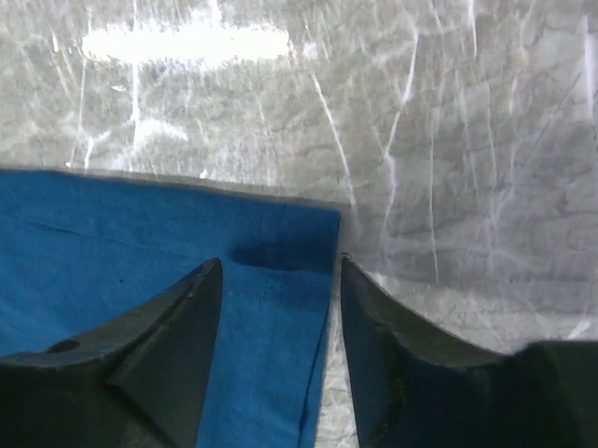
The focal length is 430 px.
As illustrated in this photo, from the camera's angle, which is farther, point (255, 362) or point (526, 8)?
point (255, 362)

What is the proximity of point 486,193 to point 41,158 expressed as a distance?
6.87 inches

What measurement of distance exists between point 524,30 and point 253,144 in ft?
0.290

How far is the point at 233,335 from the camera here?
186 millimetres

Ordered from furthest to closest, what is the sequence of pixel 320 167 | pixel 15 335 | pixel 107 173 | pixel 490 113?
pixel 15 335 > pixel 107 173 > pixel 320 167 > pixel 490 113

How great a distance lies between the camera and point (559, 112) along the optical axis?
120 millimetres

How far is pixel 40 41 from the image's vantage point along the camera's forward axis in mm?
155

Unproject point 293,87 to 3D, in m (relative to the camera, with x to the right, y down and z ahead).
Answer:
(-0.002, -0.044, 0.138)

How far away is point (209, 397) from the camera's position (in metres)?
0.204

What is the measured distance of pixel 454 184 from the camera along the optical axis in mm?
136

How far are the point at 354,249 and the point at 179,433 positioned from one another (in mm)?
84

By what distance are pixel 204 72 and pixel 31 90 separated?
0.251ft

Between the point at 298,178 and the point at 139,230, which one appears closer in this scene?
the point at 298,178

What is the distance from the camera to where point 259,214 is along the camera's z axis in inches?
6.20

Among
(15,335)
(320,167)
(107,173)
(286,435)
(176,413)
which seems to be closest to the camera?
(176,413)

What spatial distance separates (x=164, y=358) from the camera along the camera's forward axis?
8.6 centimetres

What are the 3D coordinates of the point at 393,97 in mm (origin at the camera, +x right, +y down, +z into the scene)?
(29, -39, 131)

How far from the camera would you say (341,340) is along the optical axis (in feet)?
0.565

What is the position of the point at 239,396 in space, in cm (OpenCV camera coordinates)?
(-2.8, 8.0, 19.8)

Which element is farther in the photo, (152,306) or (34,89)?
(34,89)

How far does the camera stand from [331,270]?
15.9 cm

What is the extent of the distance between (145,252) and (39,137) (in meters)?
0.064

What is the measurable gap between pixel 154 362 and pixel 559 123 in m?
0.123
